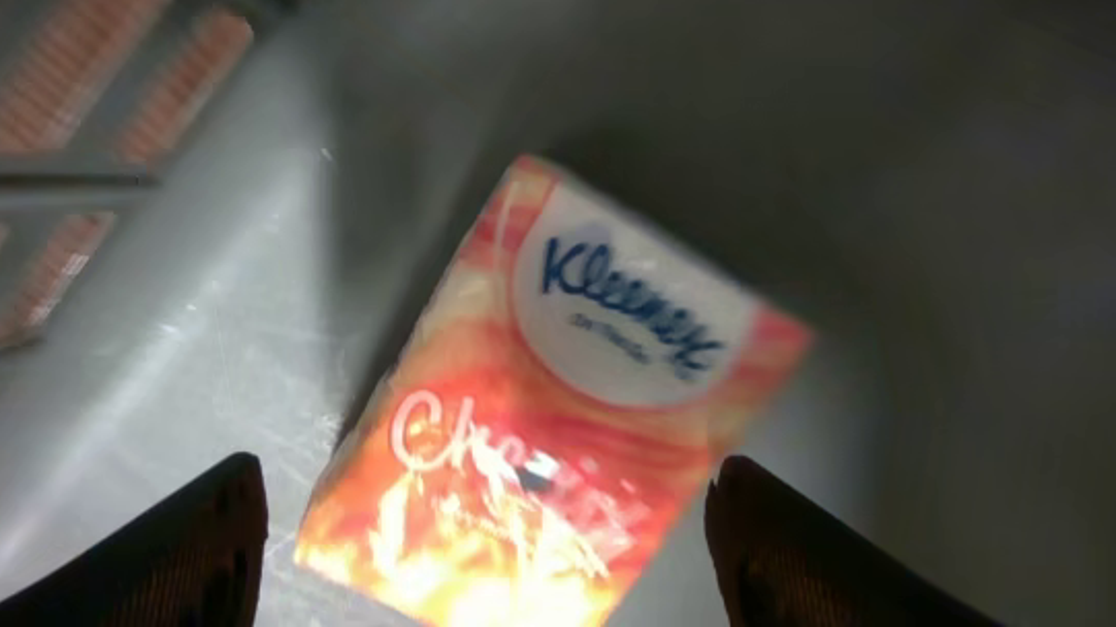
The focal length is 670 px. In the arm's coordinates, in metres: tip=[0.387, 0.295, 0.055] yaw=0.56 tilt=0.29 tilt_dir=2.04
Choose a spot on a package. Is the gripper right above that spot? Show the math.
Package: at (593, 366)
Going straight down, the gripper lands at: (474, 473)
Gap right in the image ~ 0.017 m
Gap up in the image ~ 0.016 m
Image right, in the arm's axes = (cos(yaw), sin(yaw)) = (cos(0.56), sin(0.56)) = (0.847, 0.531)
Image up, in the arm's axes = (-sin(yaw), cos(yaw)) = (-0.531, 0.847)
Move = gap right * image right + gap up * image up = 0.017 * (0.847, 0.531) + 0.016 * (-0.531, 0.847) = (0.006, 0.023) m
Goal = tip + move = (0.387, 0.295) + (0.006, 0.023) = (0.393, 0.318) m
Distance to move = sqrt(0.006**2 + 0.023**2) = 0.024 m
Lined up (within 0.02 m)? 0.024 >= 0.02, so no
